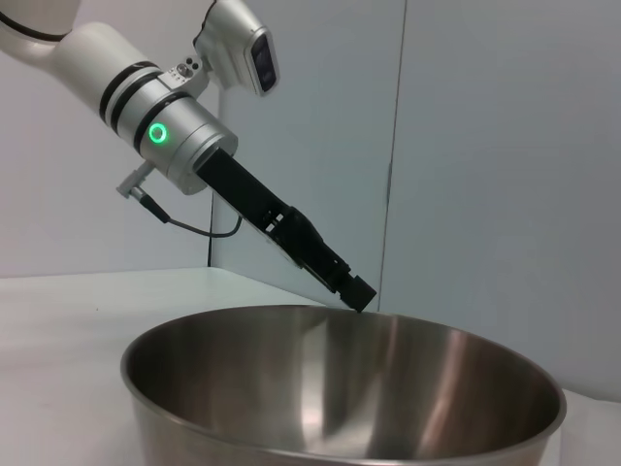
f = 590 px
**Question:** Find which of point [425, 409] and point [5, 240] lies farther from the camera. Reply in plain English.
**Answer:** I'd go with point [5, 240].

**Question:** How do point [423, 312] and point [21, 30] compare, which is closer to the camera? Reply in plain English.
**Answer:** It looks like point [21, 30] is nearer.

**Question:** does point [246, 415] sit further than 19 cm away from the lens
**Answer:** Yes.

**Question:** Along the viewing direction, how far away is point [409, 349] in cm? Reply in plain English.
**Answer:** Around 38.7 cm.

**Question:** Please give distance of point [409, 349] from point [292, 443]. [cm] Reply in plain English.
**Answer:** About 9.6 cm, straight-line.

